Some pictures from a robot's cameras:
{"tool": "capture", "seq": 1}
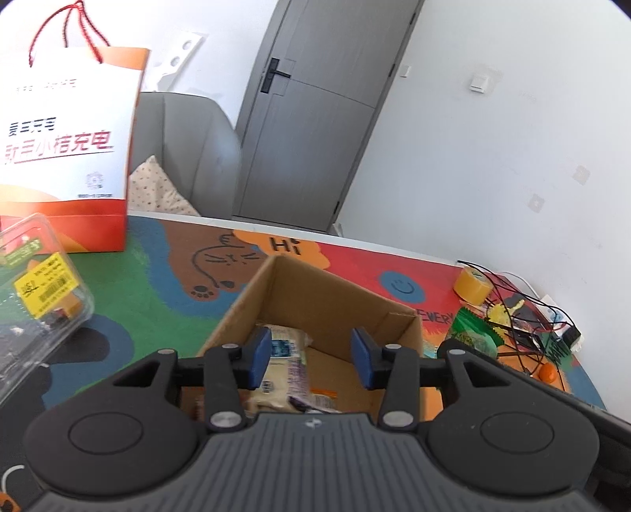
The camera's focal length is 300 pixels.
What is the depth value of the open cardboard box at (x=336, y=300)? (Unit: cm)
27.4 cm

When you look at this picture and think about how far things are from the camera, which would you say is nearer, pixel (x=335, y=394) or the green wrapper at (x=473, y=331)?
The green wrapper at (x=473, y=331)

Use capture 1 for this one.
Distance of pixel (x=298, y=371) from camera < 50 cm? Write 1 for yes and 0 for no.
1

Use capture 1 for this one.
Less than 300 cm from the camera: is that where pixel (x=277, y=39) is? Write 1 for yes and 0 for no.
1

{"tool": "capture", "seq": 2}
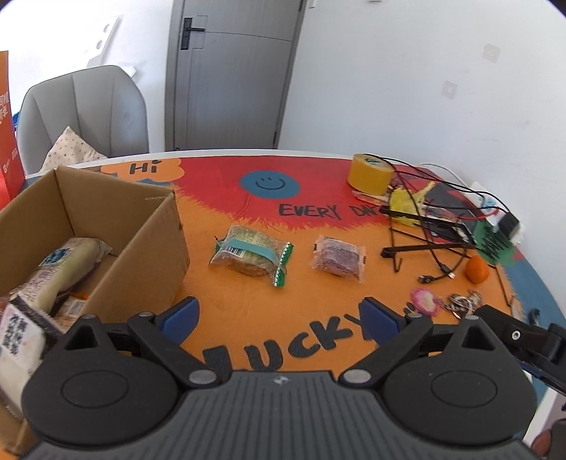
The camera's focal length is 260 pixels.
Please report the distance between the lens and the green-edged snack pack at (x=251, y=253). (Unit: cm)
25.4 cm

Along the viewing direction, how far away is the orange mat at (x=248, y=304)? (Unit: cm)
23.4 cm

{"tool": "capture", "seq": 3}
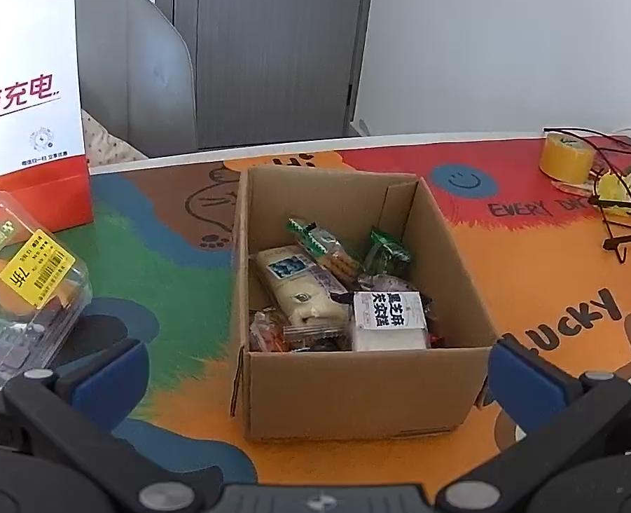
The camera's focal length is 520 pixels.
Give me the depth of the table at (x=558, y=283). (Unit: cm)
49.2 cm

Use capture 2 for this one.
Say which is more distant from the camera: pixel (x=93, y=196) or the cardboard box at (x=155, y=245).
Pixel (x=93, y=196)

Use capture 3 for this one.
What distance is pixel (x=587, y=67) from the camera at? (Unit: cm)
100.8 cm

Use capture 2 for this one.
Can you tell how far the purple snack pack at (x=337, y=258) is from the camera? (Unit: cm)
26.7 cm

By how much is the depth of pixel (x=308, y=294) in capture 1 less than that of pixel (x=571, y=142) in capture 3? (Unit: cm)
40.3 cm

